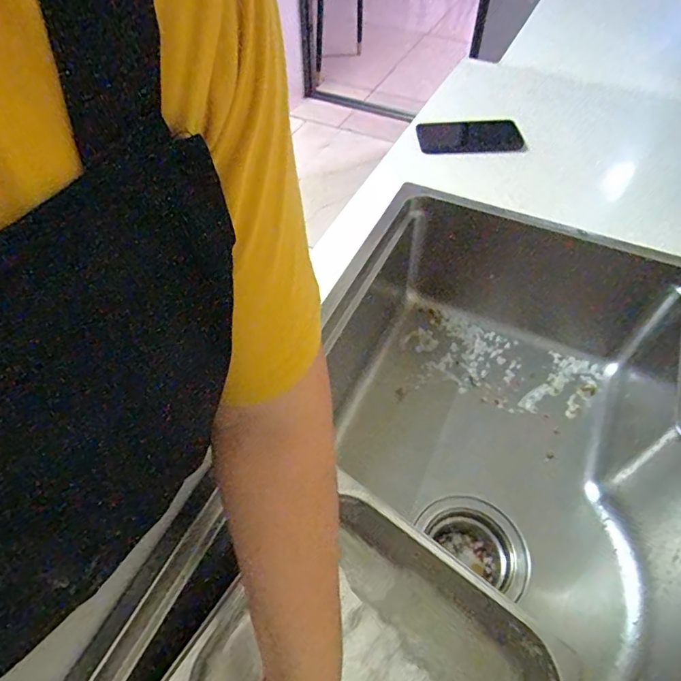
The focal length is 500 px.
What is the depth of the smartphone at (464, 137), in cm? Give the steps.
Edge pixels: (418, 139), (522, 135)
Physical size parallel to the image plane ≈ 16.3 cm
Size in pixels = √((522 - 418)² + (139 - 135)²) = 104 px
Distance from the camera = focal length × physical size / size in pixels = 500 × 16.3 / 104 = 78.4 cm
